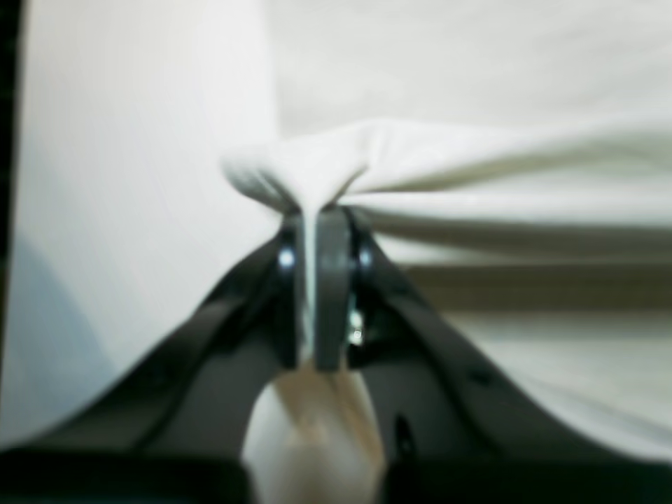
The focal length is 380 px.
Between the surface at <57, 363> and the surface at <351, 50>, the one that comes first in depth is the surface at <351, 50>.
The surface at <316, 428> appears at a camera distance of 24 cm.
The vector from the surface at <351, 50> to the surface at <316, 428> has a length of 24 cm.
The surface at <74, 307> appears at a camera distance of 27 cm.
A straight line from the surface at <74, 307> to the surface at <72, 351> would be 3 cm long.
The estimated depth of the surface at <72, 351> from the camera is 27 cm.
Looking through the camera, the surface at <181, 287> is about 25 cm away.
